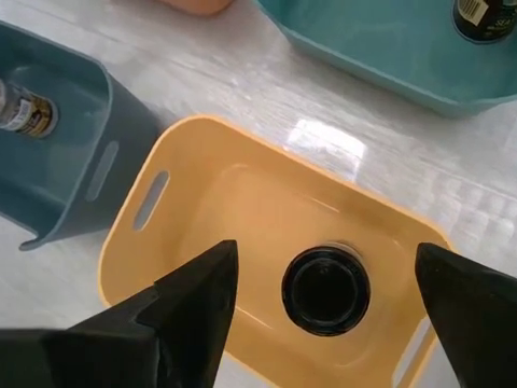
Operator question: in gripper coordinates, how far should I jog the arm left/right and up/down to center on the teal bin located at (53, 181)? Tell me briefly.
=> Go 24.3 centimeters to the left and 4.8 centimeters down.
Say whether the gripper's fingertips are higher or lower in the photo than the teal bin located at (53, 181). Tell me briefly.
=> In the photo, the gripper's fingertips appear lower than the teal bin located at (53, 181).
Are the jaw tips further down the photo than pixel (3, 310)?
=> No.
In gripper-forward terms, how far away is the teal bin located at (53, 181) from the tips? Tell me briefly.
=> I'd say 21.7 centimeters.
